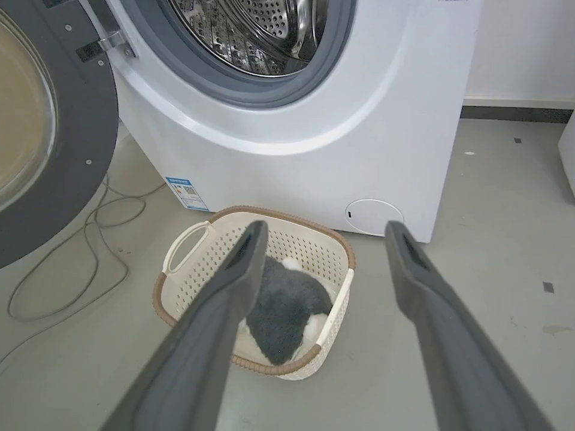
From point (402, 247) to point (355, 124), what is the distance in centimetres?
35.5

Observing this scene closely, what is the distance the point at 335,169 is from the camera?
0.49 metres

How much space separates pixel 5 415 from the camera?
56.8cm

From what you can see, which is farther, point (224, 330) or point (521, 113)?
point (521, 113)

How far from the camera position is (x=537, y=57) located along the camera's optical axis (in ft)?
2.08

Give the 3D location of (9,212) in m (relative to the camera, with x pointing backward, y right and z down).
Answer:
(-0.446, -0.396, -0.005)

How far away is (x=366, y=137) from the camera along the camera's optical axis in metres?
0.42

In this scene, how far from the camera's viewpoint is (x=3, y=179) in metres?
0.43

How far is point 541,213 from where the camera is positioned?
56.8 cm

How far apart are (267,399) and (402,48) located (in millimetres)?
542

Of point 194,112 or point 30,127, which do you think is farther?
point 194,112

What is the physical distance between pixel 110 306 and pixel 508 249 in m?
0.85

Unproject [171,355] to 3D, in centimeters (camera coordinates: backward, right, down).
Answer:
(-6.3, -2.4, 2.9)

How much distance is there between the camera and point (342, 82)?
0.39 metres

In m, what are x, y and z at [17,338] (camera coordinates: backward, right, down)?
(-0.684, -0.596, 0.272)

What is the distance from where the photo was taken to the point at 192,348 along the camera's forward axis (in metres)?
0.06

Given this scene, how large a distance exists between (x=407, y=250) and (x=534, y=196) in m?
0.73

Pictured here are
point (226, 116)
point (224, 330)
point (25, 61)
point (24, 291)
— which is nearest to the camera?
point (224, 330)

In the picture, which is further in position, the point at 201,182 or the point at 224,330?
the point at 201,182

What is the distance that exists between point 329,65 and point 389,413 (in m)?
0.51

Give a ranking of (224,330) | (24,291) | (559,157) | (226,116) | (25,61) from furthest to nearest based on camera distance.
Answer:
(24,291), (559,157), (226,116), (25,61), (224,330)

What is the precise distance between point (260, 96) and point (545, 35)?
69.7 centimetres

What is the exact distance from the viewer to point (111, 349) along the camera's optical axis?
2.002 ft
